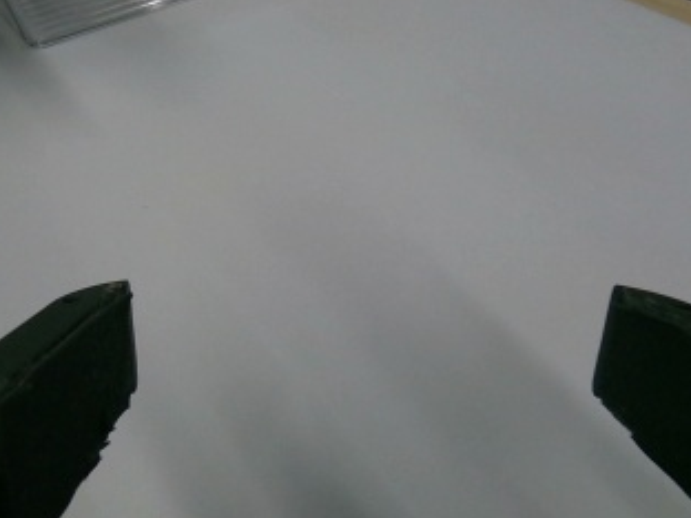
Operator: What's the distance to the ribbed tray located at x=85, y=16 from the camera position, in centimeters? Round it.
Robot: 30
Operator: The point at x=428, y=353 is how far from the camera, in centimeters? Round it.
Robot: 18
Operator: Does the point at x=683, y=330 appear closer to the camera than the point at x=191, y=229 in this picture? Return a boolean.
Robot: True
